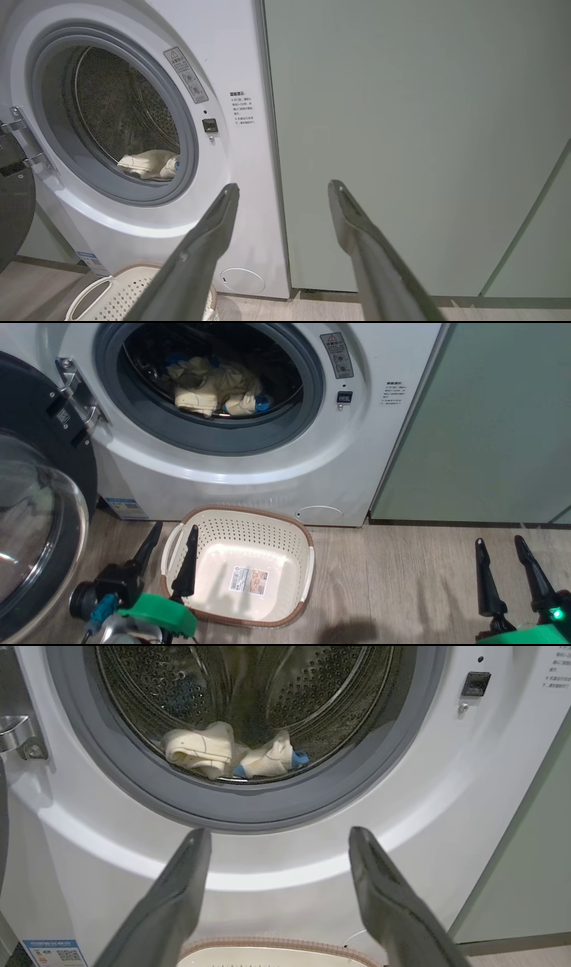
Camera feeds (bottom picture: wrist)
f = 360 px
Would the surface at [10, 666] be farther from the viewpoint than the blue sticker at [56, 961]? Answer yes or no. no
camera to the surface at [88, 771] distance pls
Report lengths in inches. Roughly 13.2 inches.
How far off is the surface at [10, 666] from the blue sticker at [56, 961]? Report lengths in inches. I'd say 16.6 inches.
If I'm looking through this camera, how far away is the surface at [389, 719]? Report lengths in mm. 351 millimetres, roughly.
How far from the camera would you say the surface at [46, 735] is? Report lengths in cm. I'd estimate 30.5 centimetres.
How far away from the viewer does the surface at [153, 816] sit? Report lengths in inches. About 14.9 inches.
